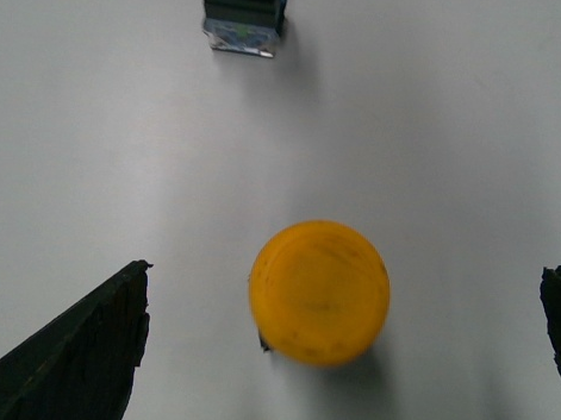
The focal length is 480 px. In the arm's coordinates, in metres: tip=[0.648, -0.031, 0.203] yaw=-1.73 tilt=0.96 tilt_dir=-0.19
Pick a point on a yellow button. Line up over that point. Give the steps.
Yellow button: pixel (319, 292)
Spot straight below the gripper: (326, 295)
Offset right in the image ≈ -0.001 m
Offset up in the image ≈ 0.001 m
Image right, in the arm's axes = (cos(yaw), sin(yaw)) = (cos(-1.73), sin(-1.73)) = (-0.159, -0.987)
Image up, in the arm's axes = (-sin(yaw), cos(yaw)) = (0.987, -0.159)
Move = offset right × image right + offset up × image up = -0.001 × (-0.159, -0.987) + 0.001 × (0.987, -0.159) = (0.001, 0.001) m
New position = tip + move = (0.648, -0.031) + (0.001, 0.001) = (0.649, -0.030) m
Distance to move = √(0.001² + 0.001²) = 0.001 m
Lined up already (within 0.02 m)? 0.001 < 0.02, so yes
